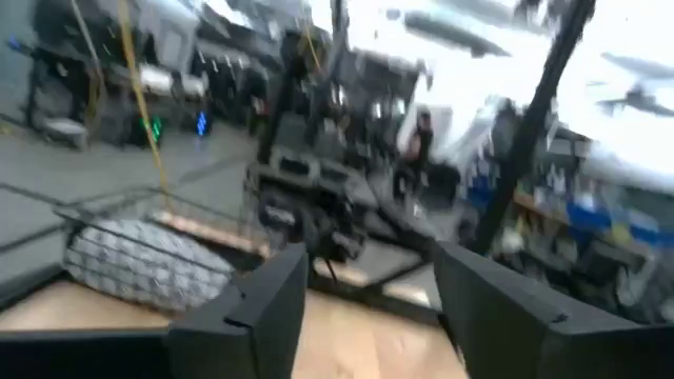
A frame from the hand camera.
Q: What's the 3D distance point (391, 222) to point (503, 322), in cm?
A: 118cm.
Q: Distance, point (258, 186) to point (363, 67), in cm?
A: 294cm.
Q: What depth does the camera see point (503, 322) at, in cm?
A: 7cm.
